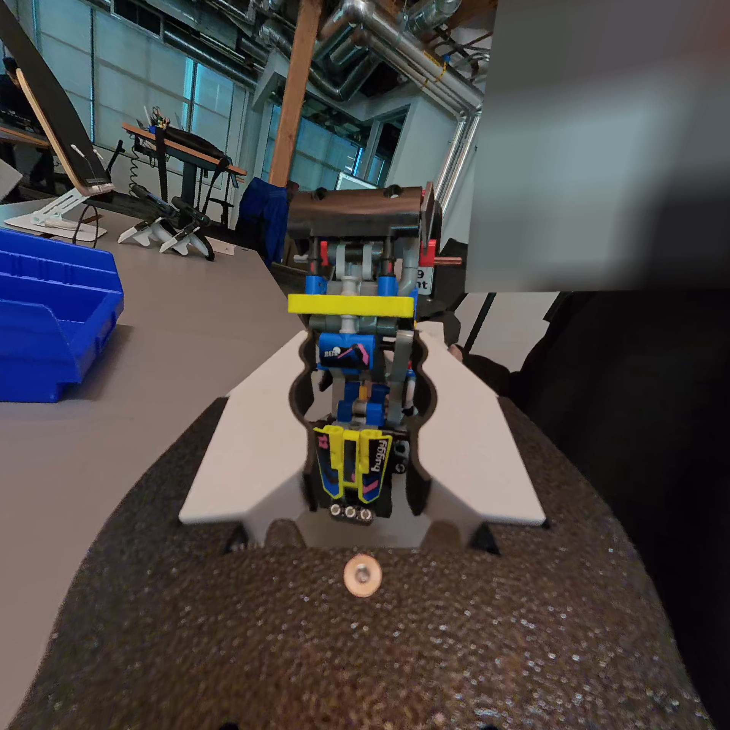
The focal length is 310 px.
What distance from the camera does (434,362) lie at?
0.111 meters

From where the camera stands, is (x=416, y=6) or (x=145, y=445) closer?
(x=145, y=445)

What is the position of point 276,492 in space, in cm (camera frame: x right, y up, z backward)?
(-1.9, -2.8, -6.7)

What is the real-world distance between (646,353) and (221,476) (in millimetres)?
294

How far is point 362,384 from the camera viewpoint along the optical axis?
14.8 centimetres

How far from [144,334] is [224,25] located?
633.9 cm

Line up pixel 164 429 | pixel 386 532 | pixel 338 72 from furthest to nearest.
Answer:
1. pixel 338 72
2. pixel 164 429
3. pixel 386 532

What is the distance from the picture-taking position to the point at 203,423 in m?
0.084

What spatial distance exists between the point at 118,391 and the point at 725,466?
0.494m

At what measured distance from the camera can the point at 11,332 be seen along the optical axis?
24.2cm

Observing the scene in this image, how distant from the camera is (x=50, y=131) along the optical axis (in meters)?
0.674

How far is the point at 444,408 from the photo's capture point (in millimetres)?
90

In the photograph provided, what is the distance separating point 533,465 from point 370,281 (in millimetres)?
94

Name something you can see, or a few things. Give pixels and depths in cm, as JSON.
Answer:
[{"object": "brick-built buggy chassis", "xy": [355, 347], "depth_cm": 13.2}, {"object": "blue bin", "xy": [47, 316], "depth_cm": 24.4}, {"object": "grey tabletop", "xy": [178, 316], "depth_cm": 54.7}]

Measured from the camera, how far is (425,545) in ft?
0.190

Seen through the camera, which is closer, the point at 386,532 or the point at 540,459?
the point at 540,459

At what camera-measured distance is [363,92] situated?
449.5 cm

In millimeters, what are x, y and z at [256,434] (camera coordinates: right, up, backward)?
(-29, -18, -81)
